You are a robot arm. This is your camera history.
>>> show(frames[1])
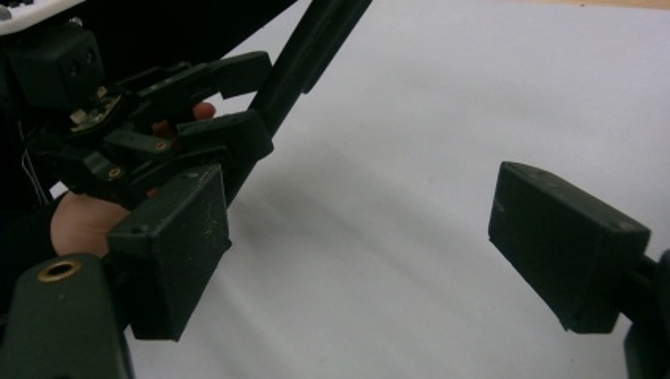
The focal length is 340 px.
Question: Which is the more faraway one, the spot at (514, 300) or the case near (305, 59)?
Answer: The spot at (514, 300).

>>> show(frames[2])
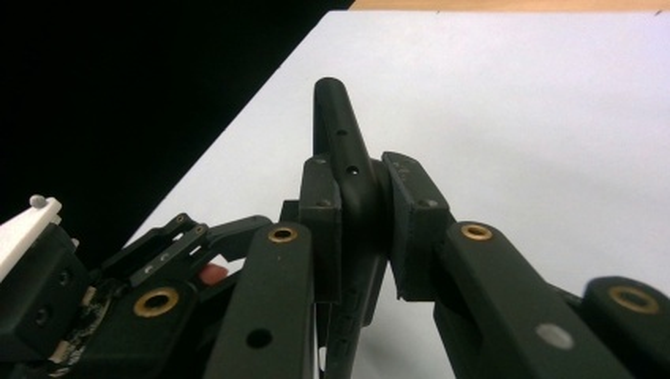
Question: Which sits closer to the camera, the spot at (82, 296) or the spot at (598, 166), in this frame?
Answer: The spot at (82, 296).

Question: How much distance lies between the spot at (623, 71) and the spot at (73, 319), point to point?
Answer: 38.4cm.

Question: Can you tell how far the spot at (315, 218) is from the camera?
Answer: 7.3cm.

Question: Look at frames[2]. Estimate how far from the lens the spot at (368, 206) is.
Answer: 8.6cm.

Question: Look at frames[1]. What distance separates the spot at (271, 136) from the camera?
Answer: 16.7cm.

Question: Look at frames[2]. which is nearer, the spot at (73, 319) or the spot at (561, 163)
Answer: The spot at (73, 319).

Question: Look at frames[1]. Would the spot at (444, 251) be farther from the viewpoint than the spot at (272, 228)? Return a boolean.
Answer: False

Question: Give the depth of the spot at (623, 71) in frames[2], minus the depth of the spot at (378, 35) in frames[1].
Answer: -16.4cm.

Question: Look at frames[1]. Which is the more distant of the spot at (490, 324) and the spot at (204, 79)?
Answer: The spot at (204, 79).

